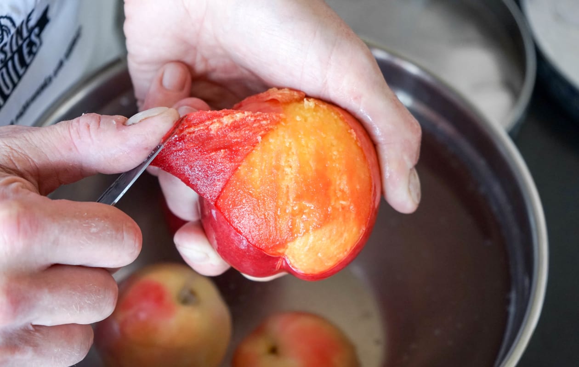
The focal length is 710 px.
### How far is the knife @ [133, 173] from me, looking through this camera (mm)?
The knife @ [133, 173] sits about 256 mm away.

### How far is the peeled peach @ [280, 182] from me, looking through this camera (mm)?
The peeled peach @ [280, 182] sits about 261 mm away.

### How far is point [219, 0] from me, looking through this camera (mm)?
Point [219, 0] sits about 313 mm away.

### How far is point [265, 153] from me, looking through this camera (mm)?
Point [265, 153] sits about 263 mm away.

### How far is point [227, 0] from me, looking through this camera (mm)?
Point [227, 0] sits about 310 mm away.

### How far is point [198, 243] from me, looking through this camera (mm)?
Point [198, 243] sits about 306 mm away.

